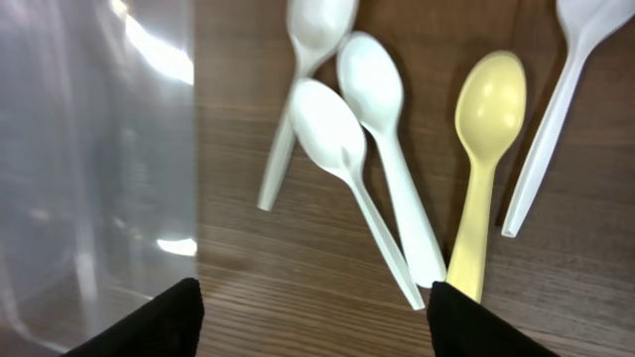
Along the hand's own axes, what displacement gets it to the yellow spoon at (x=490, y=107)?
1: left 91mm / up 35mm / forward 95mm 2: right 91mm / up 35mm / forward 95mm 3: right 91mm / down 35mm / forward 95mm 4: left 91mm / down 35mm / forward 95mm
2

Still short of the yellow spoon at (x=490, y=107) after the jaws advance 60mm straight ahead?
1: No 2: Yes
2

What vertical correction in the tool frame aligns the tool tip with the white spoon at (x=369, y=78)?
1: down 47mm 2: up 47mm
2

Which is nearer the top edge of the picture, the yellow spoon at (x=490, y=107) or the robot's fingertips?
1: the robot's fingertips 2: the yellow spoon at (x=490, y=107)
2

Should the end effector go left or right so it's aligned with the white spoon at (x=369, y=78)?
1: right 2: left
1

